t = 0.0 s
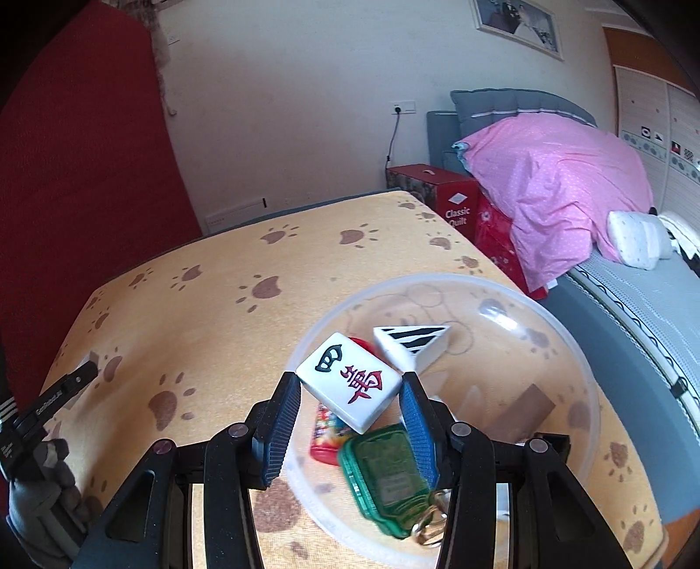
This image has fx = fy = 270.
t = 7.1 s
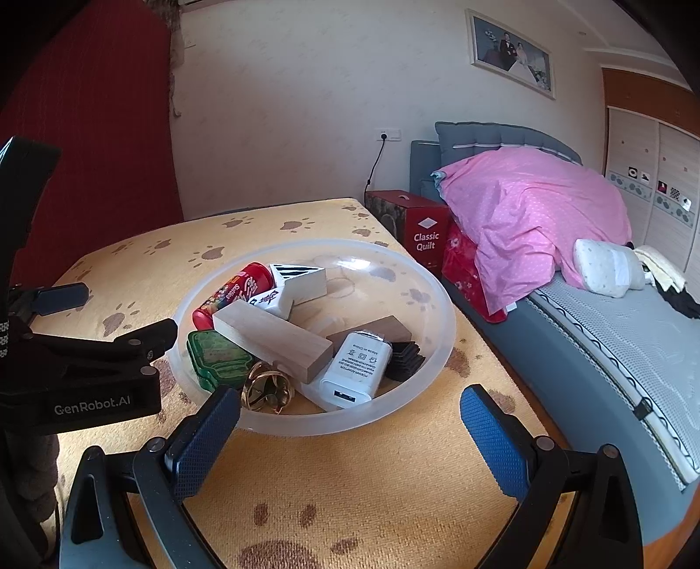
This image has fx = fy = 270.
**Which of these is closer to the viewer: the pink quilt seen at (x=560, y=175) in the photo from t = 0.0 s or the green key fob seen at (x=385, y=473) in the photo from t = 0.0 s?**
the green key fob

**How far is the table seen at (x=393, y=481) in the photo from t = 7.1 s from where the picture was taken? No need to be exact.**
The camera is 12 cm from the table seen at (x=393, y=481) in the photo from t = 7.1 s.

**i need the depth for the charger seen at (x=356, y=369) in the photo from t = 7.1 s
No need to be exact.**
15 cm.

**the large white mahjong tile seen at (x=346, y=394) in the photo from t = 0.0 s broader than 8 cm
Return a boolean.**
false

